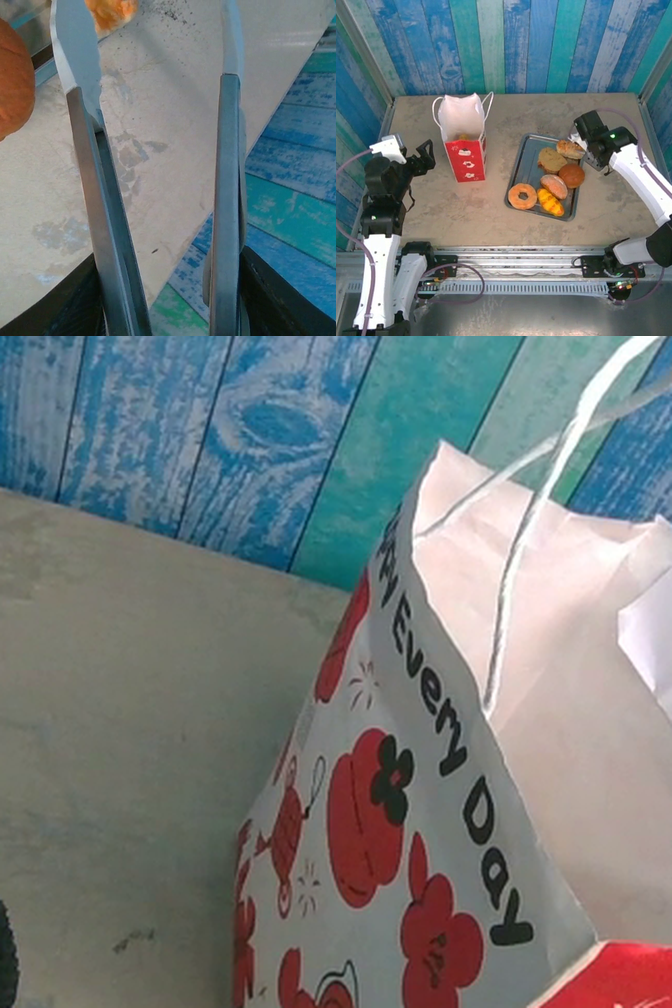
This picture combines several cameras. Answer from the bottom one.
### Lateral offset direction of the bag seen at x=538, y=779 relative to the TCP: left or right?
right

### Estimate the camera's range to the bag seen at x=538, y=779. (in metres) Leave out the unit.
0.391

